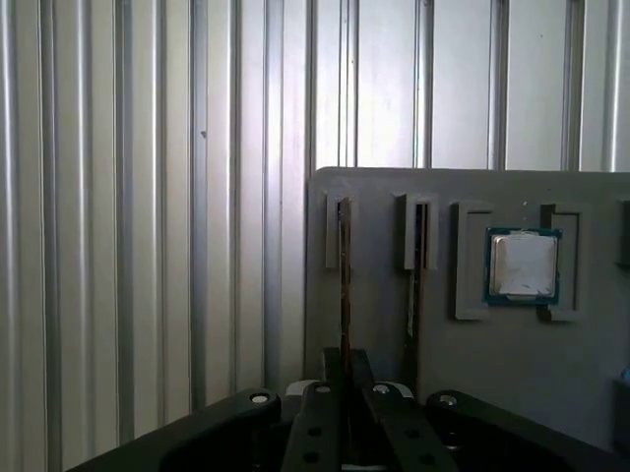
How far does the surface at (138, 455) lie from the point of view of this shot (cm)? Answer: 8.0cm.
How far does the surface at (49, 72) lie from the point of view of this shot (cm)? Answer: 20.5cm.
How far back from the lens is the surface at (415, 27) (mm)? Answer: 202mm.
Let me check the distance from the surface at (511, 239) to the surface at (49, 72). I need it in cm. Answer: 25.2cm.
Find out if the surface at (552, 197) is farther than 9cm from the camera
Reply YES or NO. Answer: YES.
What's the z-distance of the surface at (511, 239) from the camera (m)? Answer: 0.185m.
